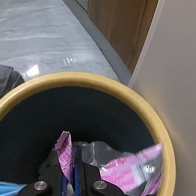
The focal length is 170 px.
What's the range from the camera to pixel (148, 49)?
19.3 centimetres.

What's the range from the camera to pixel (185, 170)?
18.1 centimetres.

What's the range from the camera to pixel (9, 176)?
22.1 centimetres.

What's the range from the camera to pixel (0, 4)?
87.8 centimetres.

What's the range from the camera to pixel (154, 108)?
22.1 centimetres.

